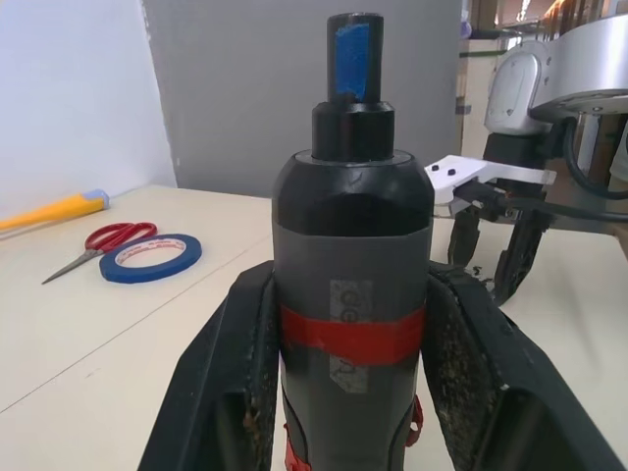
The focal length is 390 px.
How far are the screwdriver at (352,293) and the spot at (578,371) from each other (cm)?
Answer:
25 cm
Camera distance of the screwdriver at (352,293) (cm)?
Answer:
7 cm
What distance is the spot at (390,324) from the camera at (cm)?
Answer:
7 cm
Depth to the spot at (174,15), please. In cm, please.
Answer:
68 cm
